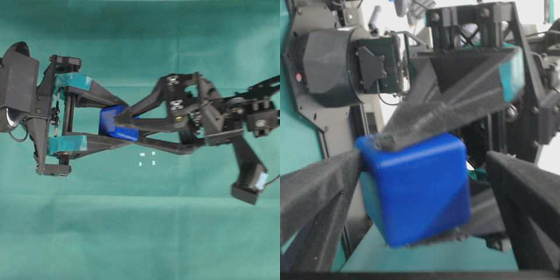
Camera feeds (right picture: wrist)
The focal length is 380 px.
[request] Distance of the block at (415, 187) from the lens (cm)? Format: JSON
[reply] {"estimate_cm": 15.5}
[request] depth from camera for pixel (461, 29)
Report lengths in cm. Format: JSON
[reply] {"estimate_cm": 22.7}
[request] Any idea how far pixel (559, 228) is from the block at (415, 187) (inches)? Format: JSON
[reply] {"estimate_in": 3.0}
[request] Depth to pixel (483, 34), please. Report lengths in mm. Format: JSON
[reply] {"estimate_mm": 214}
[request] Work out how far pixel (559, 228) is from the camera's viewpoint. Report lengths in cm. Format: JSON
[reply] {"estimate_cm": 8.8}
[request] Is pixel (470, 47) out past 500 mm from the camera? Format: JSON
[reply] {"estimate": false}
